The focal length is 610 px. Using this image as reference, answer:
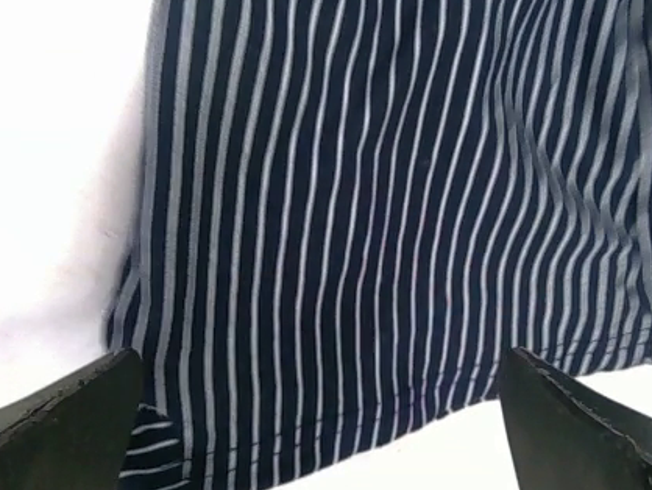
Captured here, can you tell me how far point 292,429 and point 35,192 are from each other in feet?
0.34

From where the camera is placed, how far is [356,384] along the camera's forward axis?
0.654 feet

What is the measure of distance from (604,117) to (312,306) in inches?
4.52

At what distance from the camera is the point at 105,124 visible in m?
0.17

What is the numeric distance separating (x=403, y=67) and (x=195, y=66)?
0.193 ft

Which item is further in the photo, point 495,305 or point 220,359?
point 495,305

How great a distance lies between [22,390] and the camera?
17.9cm

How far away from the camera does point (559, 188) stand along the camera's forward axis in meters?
0.20

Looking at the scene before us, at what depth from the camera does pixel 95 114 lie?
16.6 cm

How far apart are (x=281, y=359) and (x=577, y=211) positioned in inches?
4.39

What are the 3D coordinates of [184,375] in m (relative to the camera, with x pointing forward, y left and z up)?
(0.180, 0.041, -0.038)

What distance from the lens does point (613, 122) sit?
0.20 meters

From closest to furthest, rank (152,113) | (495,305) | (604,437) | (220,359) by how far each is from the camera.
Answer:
(604,437) → (152,113) → (220,359) → (495,305)

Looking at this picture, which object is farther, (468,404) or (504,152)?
(468,404)

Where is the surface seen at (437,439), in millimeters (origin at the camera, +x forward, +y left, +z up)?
(222, -41, -72)

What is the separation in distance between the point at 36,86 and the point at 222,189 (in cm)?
5.4

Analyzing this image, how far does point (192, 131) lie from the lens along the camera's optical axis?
164mm

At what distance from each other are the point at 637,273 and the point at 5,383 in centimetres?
21.1

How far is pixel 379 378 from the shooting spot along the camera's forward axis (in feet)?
0.66

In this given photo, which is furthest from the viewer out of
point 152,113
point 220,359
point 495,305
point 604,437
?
point 495,305

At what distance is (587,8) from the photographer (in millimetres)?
188

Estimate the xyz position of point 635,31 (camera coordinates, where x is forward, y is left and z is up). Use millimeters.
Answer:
(194, -101, 70)

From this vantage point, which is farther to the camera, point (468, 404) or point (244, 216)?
point (468, 404)
